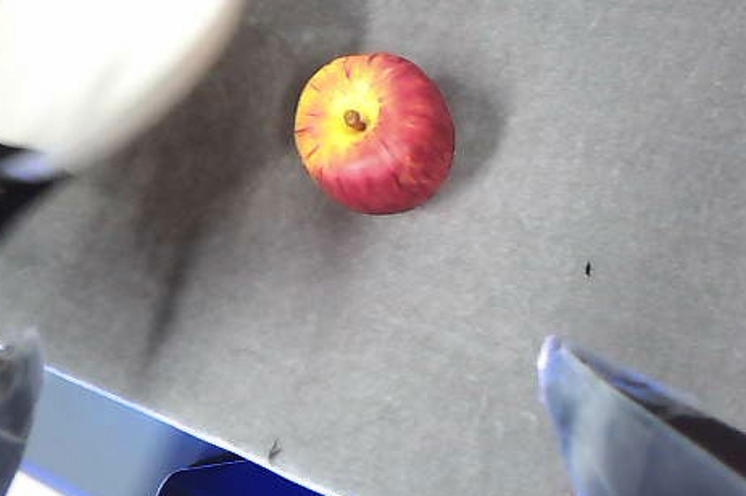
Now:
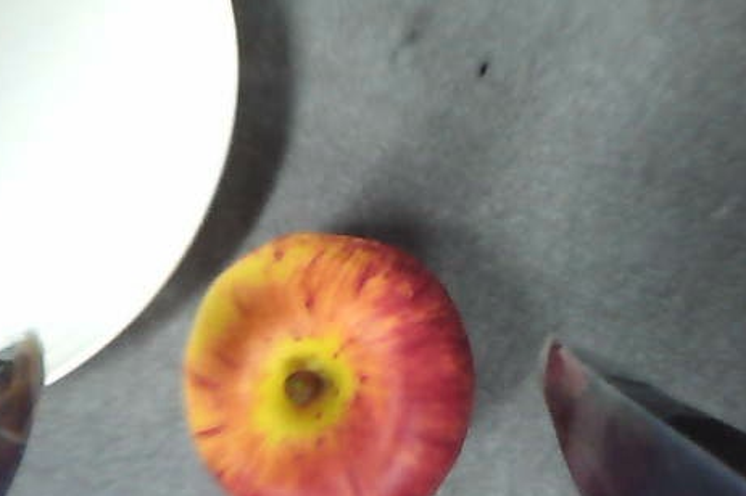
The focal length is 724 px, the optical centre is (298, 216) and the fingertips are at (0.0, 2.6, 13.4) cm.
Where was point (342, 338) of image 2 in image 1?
[367, 85]
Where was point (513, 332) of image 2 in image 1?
[485, 121]
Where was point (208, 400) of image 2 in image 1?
[308, 136]
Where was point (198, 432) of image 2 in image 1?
[306, 155]
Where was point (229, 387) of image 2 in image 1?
[317, 127]
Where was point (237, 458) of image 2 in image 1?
[327, 157]
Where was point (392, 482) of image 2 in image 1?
[403, 137]
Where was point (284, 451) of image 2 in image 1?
[349, 145]
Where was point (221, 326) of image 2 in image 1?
[308, 100]
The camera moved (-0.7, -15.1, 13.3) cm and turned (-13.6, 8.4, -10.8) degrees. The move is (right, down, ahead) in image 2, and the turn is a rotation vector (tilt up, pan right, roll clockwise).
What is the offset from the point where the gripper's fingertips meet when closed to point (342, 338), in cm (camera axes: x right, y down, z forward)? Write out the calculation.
Match in image 1: (367, 85)
Lens distortion: small
Without the rotation = (367, 85) rotated by (13.6, -8.4, 10.8) degrees = (304, -95)
Disparity in y = -95 − 338 = -433 px
Pixels from centre = -95 − 216 = -311 px
Depth = (focal length × move down − pixels from centre × move ahead) ÷ disparity = (724 × (-15.1) − (-311) × 13.3) ÷ (-433) = (-10932.4 − (-4136.3)) ÷ (-433) = -6796.1 ÷ (-433) = 15.7 cm
Right of the camera = (x − centre x) × depth ÷ focal length = (342 − 298) × 15.7 ÷ 724 = 1.0 cm
Down from the camera = (y − centre y) × depth ÷ focal length = (338 − 216) × 15.7 ÷ 724 = 2.6 cm
Offset = (right, down, depth) − fingertips = (1.0, 2.6, 15.7) − (0.0, 2.6, 13.4) = (1.0, 0.0, 2.3) cm
Between the fingers? no
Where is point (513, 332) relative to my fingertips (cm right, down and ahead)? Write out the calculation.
Match in image 1: (485, 121)
Lens distortion: small
Without the rotation = (485, 121) rotated by (13.6, -8.4, 10.8) degrees = (414, -28)
Disparity in y = -28 − 332 = -360 px
Pixels from centre = -28 − 216 = -244 px
Depth = (focal length × move down − pixels from centre × move ahead) ÷ disparity = (724 × (-15.1) − (-244) × 13.3) ÷ (-360) = (-10932.4 − (-3245.2)) ÷ (-360) = -7687.2 ÷ (-360) = 21.4 cm
Right of the camera = (x − centre x) × depth ÷ focal length = (513 − 298) × 21.4 ÷ 724 = 6.4 cm
Down from the camera = (y − centre y) × depth ÷ focal length = (332 − 216) × 21.4 ÷ 724 = 3.4 cm
Offset = (right, down, depth) − fingertips = (6.4, 3.4, 21.4) − (0.0, 2.6, 13.4) = (6.4, 0.8, 8.0) cm
Between the fingers? no
